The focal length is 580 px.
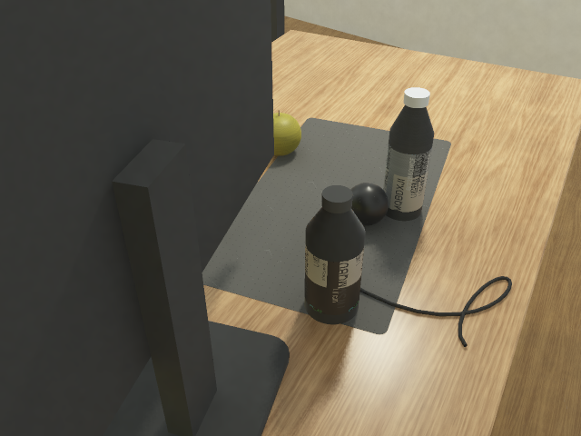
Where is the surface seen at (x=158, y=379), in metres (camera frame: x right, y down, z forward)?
(-0.108, 0.132, 0.475)

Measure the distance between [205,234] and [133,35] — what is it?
21.7 cm

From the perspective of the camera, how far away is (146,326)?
1.436ft

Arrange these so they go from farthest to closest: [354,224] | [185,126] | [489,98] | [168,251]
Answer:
[489,98]
[354,224]
[185,126]
[168,251]

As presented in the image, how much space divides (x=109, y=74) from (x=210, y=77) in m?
0.152

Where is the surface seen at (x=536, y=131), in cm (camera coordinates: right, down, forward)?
(40.9, -14.4, 98.1)

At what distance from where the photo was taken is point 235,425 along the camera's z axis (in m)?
0.528

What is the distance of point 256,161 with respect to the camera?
646 millimetres

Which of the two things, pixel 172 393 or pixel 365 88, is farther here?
pixel 365 88

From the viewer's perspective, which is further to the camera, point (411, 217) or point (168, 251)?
point (411, 217)

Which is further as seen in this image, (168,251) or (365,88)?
(365,88)

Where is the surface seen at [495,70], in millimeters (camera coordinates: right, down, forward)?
(410, -296, 1182)

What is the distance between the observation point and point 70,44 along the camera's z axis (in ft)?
0.987

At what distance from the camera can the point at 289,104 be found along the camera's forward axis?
106.7cm

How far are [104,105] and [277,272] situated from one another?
0.398 meters

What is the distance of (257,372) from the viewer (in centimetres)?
57.5

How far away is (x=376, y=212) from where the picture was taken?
2.442 ft

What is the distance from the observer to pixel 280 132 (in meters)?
0.878

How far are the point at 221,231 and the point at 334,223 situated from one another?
11.1 cm

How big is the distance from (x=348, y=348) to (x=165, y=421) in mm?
202

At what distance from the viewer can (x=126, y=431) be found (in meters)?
0.523

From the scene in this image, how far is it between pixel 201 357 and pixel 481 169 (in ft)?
1.856

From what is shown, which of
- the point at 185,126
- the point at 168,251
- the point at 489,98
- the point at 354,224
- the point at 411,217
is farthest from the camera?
the point at 489,98
